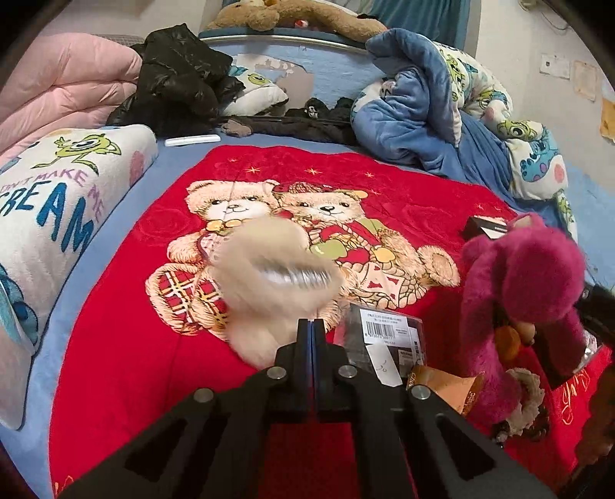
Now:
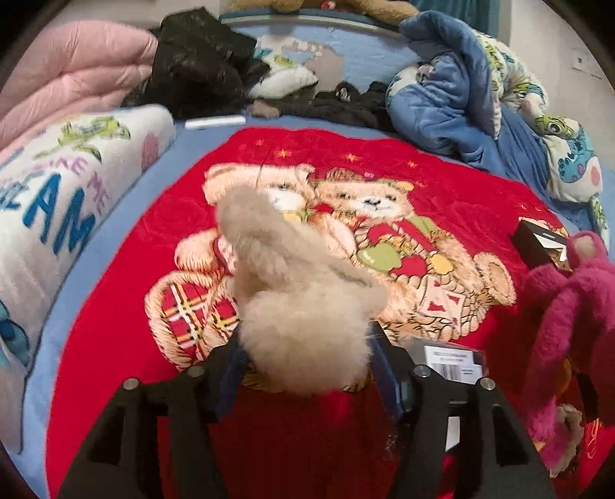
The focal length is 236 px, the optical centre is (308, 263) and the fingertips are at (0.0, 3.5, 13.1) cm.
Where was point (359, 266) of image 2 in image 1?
[310, 256]
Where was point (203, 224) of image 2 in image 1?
[187, 228]
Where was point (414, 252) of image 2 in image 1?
[359, 246]
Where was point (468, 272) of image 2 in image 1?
[410, 261]
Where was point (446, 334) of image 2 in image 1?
[382, 304]
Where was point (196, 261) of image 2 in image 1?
[184, 256]
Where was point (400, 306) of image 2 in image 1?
[343, 284]
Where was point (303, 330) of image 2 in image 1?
[259, 297]
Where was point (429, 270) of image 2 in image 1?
[372, 258]
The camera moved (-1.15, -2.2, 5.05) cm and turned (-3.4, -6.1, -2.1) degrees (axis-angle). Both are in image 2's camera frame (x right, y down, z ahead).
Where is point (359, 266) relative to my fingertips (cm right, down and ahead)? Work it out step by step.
In image 1: (310, 256)
Lens distortion: small
With the camera's turn undone = (310, 256) rotated by (3.4, 6.1, 2.1) degrees = (336, 242)
Parallax in y = 242 - 266 = -24 px
Pixels from centre = 242 - 263 = -21 px
Depth = (focal length * move down - pixels from centre * move ahead) / parallax = (236 * (-2.2) - (-21) * 5.05) / (-24) = (-519.2 - (-106.05)) / (-24) = -413.15 / (-24) = 17.2 cm
Right of the camera = (x - centre x) * depth / focal length = (359 - 308) * 17.2 / 236 = 3.7 cm
Down from the camera = (y - centre y) * depth / focal length = (266 - 263) * 17.2 / 236 = 0.2 cm
From the fingertips = (right, down, depth) - fingertips = (3.7, 0.2, 17.2) - (0.0, 3.5, 13.1) = (3.7, -3.3, 4.1) cm
Between the fingers? no
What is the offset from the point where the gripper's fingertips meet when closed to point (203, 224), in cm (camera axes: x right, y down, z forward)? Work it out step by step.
In image 1: (187, 228)
Lens distortion: too large to triangulate
Depth ~ 19.4 cm
Right of the camera ~ -9.4 cm
Down from the camera ~ -3.5 cm
From the fingertips = (right, down, depth) - fingertips = (-9.4, -3.5, 19.4) - (0.0, 3.5, 13.1) = (-9.4, -7.0, 6.3) cm
Between the fingers? no
